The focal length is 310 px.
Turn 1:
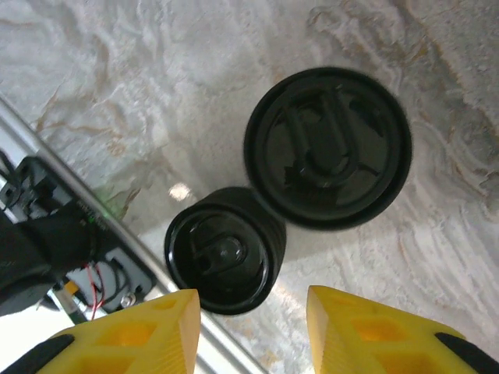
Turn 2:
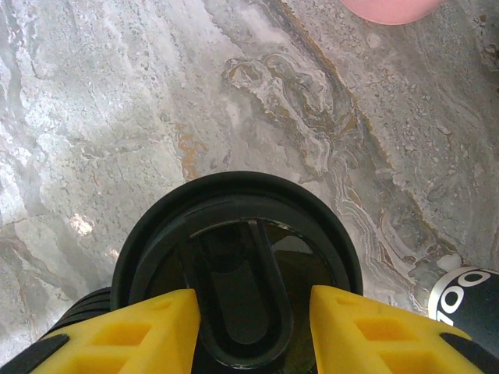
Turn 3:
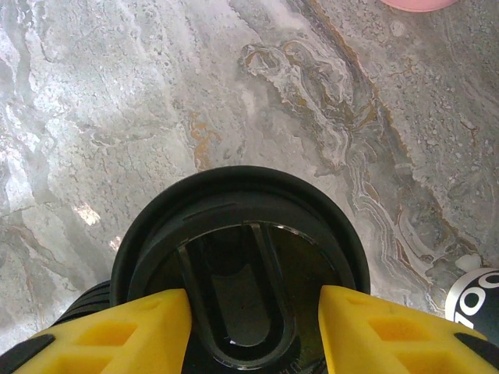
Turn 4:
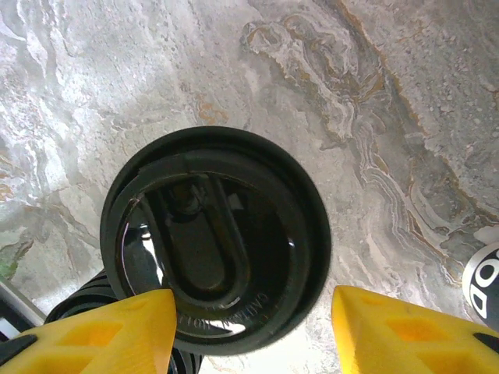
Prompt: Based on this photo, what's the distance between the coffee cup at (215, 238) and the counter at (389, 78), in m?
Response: 0.175 metres

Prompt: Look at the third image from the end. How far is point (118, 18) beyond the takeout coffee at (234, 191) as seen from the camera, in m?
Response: 0.101 metres

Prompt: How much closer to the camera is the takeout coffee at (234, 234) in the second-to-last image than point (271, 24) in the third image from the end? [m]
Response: 0.127 metres

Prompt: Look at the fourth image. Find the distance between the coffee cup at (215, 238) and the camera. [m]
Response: 0.100 metres

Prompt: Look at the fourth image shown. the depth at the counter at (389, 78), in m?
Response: 0.205 metres

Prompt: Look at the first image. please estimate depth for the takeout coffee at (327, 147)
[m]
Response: 0.155 metres

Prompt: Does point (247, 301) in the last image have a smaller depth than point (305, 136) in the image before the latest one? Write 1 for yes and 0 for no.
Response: 1

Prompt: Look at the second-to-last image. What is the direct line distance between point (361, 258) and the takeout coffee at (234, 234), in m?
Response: 0.044 metres

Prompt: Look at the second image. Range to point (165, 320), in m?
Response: 0.070 metres

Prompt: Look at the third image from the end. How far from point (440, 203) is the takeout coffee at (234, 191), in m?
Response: 0.195 metres

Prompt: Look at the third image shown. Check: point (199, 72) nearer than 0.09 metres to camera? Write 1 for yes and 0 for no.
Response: 0

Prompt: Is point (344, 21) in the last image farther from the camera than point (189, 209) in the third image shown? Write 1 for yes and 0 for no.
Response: 1

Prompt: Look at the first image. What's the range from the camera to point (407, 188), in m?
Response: 0.264 metres

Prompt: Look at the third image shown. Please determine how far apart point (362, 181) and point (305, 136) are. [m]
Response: 0.053 metres

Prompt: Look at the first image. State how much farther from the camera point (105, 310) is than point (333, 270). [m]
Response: 0.045 metres

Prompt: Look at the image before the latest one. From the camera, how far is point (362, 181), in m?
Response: 0.215 metres

